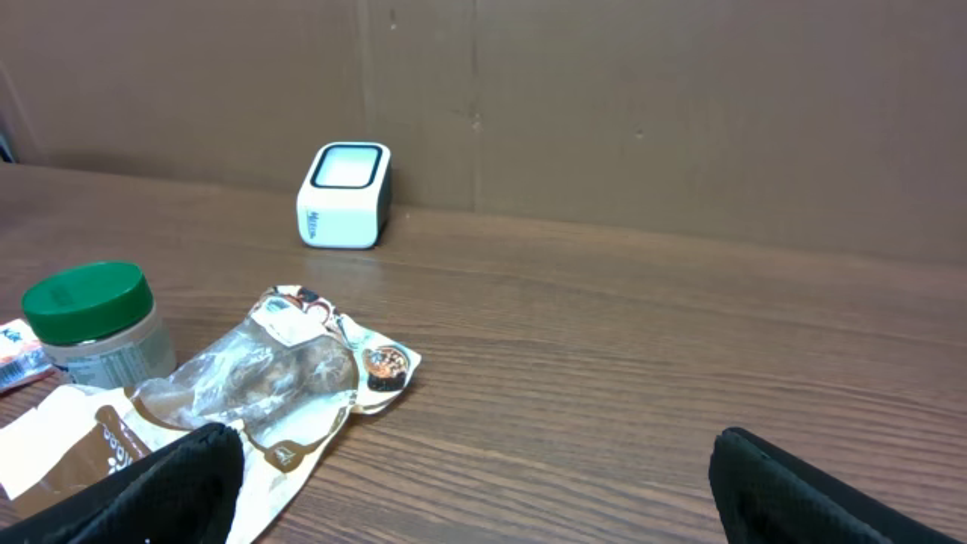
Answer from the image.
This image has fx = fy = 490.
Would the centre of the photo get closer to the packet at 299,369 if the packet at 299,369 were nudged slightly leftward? no
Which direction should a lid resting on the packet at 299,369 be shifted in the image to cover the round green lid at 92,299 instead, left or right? left
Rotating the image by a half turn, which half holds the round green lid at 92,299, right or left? right
